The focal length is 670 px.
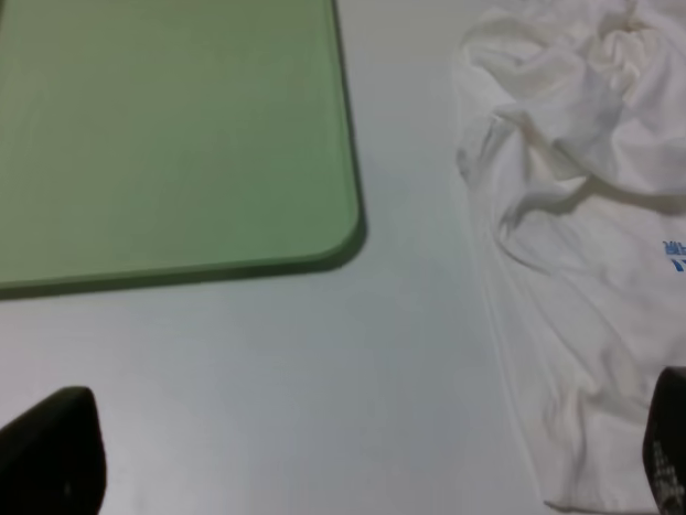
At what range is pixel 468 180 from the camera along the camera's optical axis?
0.42 meters

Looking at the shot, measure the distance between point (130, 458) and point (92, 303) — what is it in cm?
9.5

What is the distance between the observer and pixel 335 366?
365 mm

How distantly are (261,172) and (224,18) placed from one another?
0.15 m

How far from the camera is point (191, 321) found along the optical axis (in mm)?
379

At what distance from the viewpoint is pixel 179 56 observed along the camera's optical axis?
19.33 inches

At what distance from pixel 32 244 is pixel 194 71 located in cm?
16.8

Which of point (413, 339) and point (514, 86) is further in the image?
point (514, 86)

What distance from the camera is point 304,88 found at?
47.4 centimetres

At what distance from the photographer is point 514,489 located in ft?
1.09

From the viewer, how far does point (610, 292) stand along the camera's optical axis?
1.260ft

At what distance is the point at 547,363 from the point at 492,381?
3.3 centimetres

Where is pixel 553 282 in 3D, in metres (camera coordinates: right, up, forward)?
(0.121, -0.015, 0.388)

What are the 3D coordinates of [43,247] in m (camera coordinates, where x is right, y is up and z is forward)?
(-0.178, 0.006, 0.403)

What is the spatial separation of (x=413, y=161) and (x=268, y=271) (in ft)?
0.40

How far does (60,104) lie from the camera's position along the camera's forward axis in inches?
18.33

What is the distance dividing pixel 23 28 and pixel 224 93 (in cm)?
17.0

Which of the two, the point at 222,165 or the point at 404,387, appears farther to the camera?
the point at 222,165

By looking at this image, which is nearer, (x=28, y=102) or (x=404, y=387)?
(x=404, y=387)

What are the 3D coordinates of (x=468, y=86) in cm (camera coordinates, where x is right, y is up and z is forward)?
(8.8, 12.1, 47.5)

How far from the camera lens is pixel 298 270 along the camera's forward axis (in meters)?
0.40
